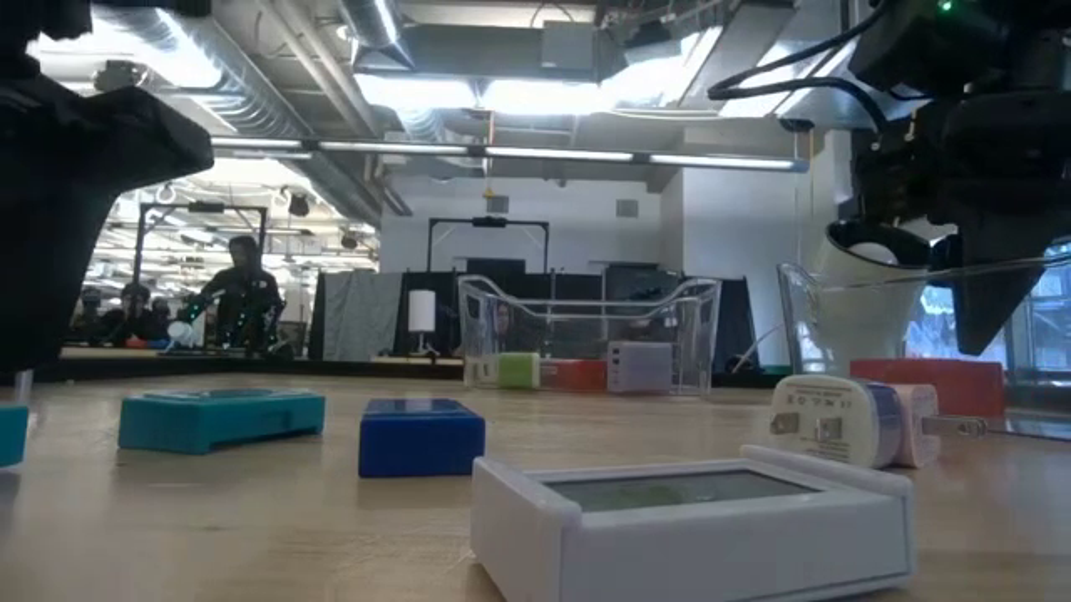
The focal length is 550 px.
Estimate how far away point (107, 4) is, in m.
0.158
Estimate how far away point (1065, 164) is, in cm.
28.5
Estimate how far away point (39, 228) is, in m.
0.162
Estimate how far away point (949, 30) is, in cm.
33.0
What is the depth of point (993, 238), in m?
0.300
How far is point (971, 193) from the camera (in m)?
0.299
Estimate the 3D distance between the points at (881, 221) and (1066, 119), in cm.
13.9
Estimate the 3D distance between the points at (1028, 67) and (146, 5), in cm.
45.6
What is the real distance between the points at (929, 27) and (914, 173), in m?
0.086
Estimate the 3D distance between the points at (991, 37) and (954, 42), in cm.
2.1
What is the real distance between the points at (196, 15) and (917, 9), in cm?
38.0
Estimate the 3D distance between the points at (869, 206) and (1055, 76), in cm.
12.0
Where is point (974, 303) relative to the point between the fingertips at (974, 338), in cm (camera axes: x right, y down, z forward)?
-1.6, -2.1, -2.0
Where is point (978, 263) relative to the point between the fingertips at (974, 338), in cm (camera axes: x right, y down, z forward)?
-1.3, -4.3, -1.8
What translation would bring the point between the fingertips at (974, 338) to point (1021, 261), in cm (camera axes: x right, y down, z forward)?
0.2, -4.3, -2.9
